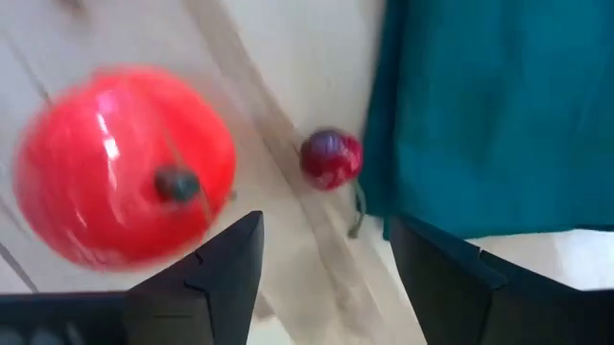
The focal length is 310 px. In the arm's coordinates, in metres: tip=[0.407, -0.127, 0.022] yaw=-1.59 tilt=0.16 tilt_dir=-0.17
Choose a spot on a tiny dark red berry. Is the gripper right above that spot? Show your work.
Tiny dark red berry: at (330, 157)
Spot straight below the gripper: (329, 203)
Offset right in the picture ≈ -0.001 m
Offset up in the picture ≈ 0.023 m
Picture right, in the arm's axes = (cos(yaw), sin(yaw)) = (cos(-1.59), sin(-1.59)) = (-0.019, -1.000)
Picture up, in the arm's axes = (-sin(yaw), cos(yaw)) = (1.000, -0.019)
Move = offset right · picture right + offset up · picture up = -0.001 · (-0.019, -1.000) + 0.023 · (1.000, -0.019) = (0.023, 0.001) m
New position = tip + move = (0.407, -0.127) + (0.023, 0.001) = (0.430, -0.126) m
Distance to move = √(0.023² + 0.001²) = 0.023 m
Lined up (within 0.02 m)? 0.023 ≥ 0.02, so no
